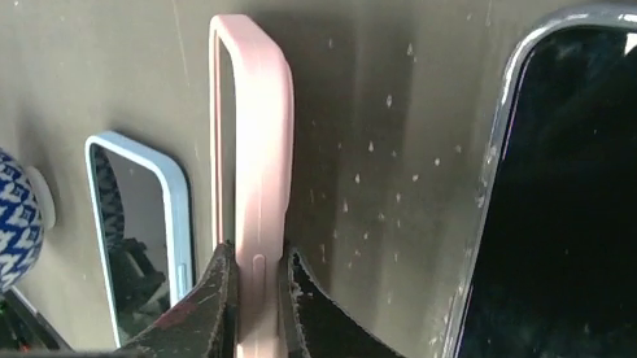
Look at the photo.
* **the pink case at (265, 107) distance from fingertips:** 5.5 cm
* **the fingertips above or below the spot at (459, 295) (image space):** above
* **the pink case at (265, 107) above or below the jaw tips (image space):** above
